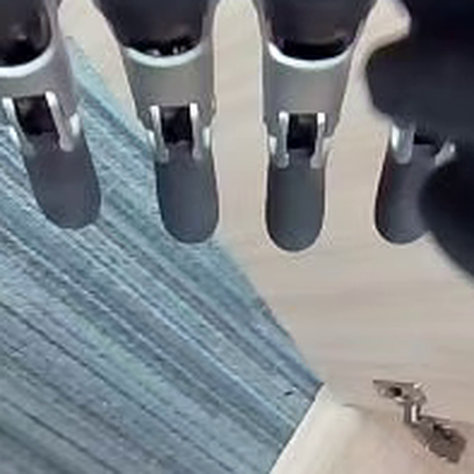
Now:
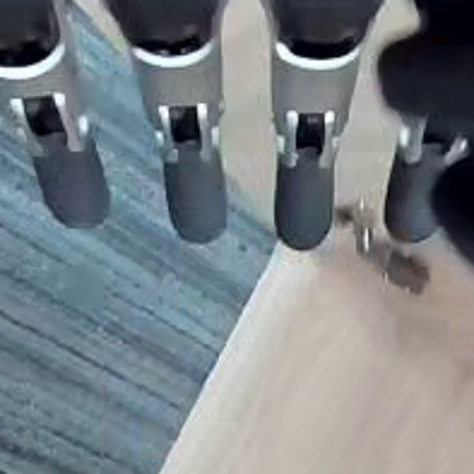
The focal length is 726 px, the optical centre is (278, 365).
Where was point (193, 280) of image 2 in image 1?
[242, 420]
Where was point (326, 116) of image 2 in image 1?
on the gripper
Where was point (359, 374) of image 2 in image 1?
out of view
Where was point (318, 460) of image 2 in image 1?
out of view
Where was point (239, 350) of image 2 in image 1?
out of view
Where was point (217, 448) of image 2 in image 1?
out of view
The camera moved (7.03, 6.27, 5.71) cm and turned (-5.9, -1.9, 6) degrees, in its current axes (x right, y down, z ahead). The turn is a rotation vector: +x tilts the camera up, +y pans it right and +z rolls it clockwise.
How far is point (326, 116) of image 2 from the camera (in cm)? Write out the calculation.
Same point in image 1: it moves with the camera, so can't triangulate
Depth by eye ≈ 14.8 cm
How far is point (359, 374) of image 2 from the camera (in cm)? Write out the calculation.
Same point in image 1: out of view, so can't triangulate
Depth by eye ≈ 68.9 cm
